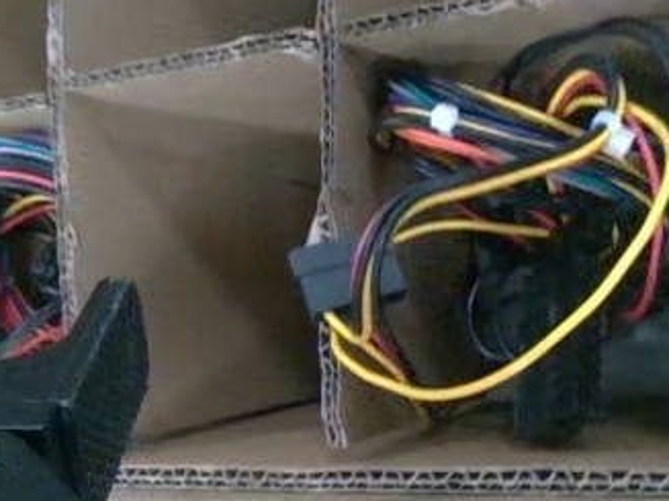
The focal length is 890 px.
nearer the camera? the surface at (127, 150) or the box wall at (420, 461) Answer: box wall at (420, 461)
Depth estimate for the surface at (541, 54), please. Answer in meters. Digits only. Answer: 0.241
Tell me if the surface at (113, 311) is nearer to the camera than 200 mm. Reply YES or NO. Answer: YES
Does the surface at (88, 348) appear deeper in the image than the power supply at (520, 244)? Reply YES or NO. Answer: NO
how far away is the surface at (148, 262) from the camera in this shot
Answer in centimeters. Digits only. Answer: 30.1
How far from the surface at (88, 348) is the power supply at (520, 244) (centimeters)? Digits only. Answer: 14.2
